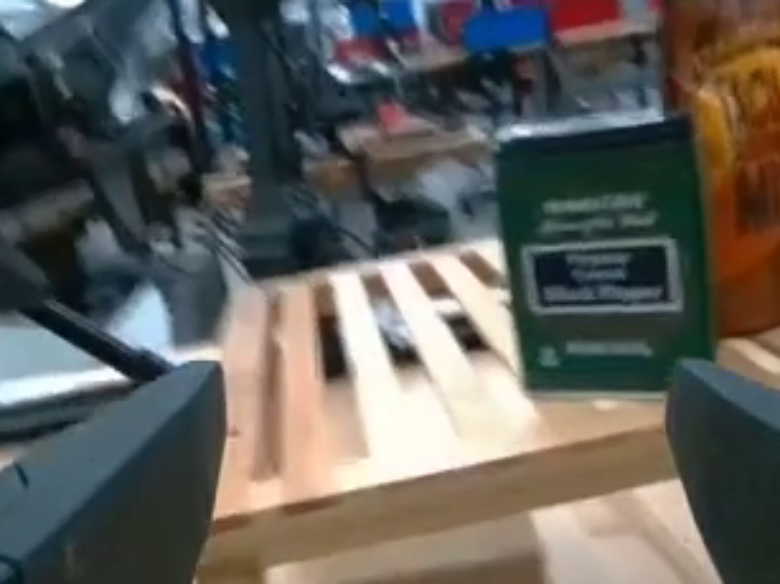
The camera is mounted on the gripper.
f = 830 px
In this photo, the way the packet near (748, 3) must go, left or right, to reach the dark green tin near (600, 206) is left.
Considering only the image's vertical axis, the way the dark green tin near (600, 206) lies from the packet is down.
